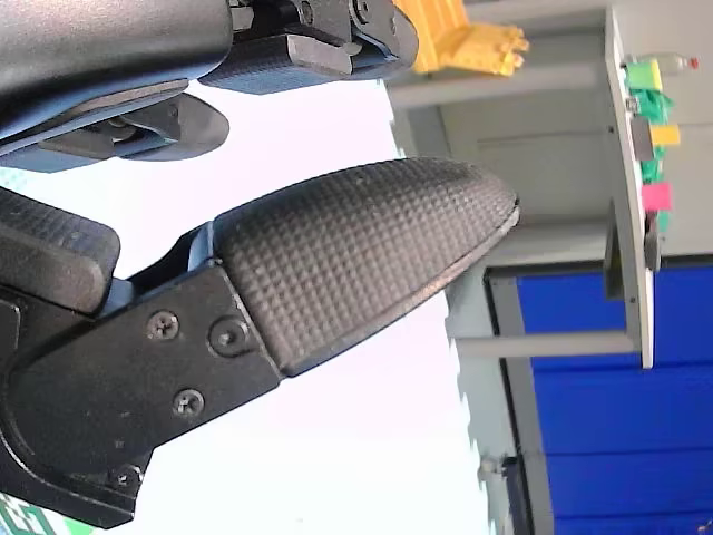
Prompt: So how far away from us is the point at (521, 42) in this picture? Roughly is fine. Answer in a sentence.
Response: It's 179 centimeters away.

Prompt: So how far away from us is the point at (684, 217) in this picture? Roughly is fine. Answer in a sentence.
Response: It's 247 centimeters away.

Prompt: So how far away from us is the point at (311, 112) in this picture? Roughly is fine. Answer in a sentence.
Response: It's 43 centimeters away.

Prompt: So how far away from us is the point at (628, 22) in this picture? Roughly is fine. Answer in a sentence.
Response: It's 221 centimeters away.

Prompt: So how far away from us is the point at (584, 466) in this picture? Roughly is fine. Answer in a sentence.
Response: It's 325 centimeters away.

